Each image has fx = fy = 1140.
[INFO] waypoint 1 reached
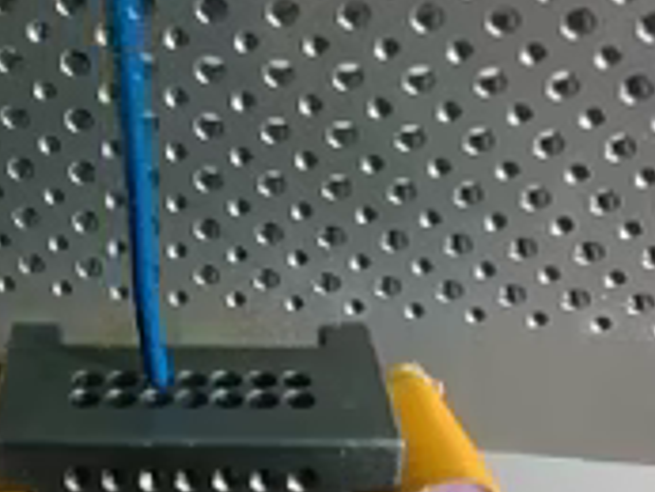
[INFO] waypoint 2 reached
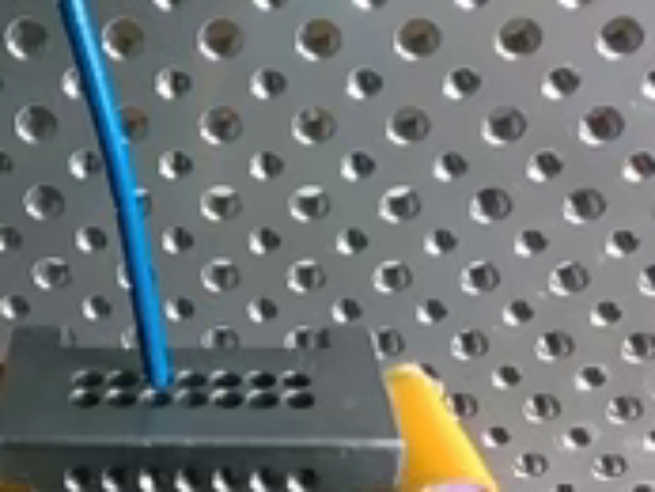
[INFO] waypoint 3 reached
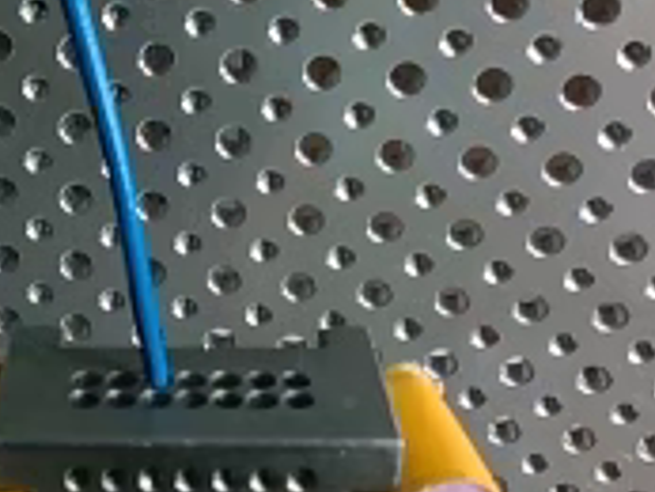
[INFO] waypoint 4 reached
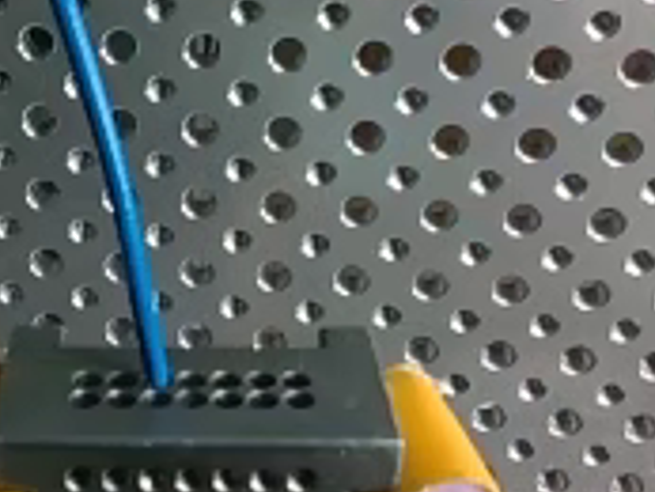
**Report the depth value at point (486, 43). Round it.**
~27 cm

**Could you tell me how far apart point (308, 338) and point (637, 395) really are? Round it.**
~9 cm

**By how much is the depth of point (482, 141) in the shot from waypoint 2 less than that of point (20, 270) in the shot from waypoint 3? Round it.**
5 cm

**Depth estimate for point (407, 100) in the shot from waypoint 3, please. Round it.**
~28 cm

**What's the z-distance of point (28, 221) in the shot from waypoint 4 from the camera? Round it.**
~29 cm

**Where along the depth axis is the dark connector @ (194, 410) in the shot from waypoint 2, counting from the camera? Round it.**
~12 cm

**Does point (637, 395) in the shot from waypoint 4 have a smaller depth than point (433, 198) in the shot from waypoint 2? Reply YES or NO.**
NO

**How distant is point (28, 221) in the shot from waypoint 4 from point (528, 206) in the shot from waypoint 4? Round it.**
~13 cm

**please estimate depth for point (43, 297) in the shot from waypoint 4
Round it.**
~30 cm

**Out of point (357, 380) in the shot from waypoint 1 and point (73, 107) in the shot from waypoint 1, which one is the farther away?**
Point (73, 107) in the shot from waypoint 1

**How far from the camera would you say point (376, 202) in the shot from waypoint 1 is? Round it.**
~36 cm

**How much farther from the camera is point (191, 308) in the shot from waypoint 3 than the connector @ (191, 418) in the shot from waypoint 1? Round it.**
20 cm

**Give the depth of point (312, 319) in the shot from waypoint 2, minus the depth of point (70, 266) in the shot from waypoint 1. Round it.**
-10 cm

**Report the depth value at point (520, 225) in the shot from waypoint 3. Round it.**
~29 cm

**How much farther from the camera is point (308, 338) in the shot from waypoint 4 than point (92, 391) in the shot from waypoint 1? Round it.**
19 cm

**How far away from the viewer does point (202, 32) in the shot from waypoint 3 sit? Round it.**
~27 cm

